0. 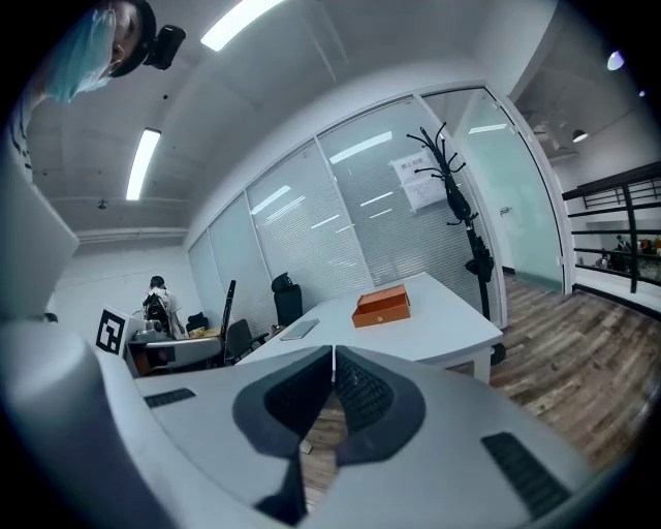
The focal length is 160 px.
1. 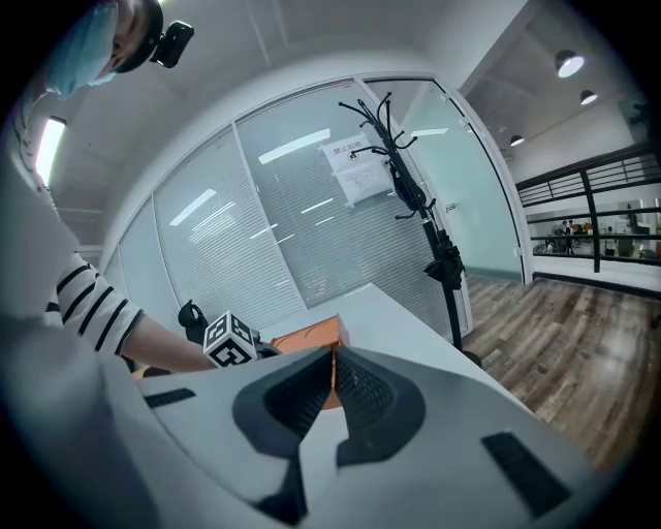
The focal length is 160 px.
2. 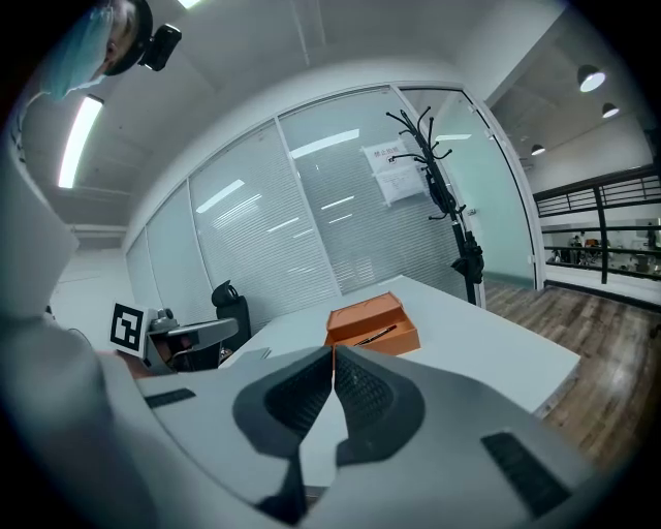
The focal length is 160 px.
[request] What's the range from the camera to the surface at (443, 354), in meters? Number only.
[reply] 0.27
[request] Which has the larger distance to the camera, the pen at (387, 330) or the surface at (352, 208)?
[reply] surface at (352, 208)
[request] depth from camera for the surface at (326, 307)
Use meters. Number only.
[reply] 0.98
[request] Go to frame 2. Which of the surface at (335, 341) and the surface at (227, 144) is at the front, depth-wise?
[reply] surface at (335, 341)
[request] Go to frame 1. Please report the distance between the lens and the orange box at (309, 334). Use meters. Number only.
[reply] 0.44
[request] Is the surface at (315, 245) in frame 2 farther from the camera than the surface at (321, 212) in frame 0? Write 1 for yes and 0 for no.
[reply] 0
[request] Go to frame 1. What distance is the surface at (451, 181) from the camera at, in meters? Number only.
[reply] 1.08
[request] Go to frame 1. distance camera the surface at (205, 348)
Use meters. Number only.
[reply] 0.20
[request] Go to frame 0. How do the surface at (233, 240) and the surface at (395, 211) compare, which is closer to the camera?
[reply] surface at (395, 211)
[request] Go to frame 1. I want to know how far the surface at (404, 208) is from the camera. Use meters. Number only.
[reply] 0.95
